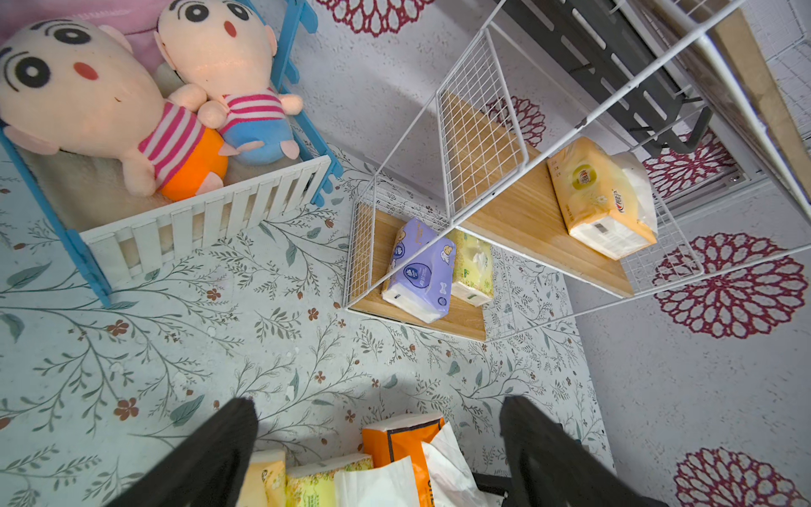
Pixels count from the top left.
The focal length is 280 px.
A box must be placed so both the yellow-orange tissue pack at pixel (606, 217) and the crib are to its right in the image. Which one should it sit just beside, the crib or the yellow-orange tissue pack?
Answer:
the crib
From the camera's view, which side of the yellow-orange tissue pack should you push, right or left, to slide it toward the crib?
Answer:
right
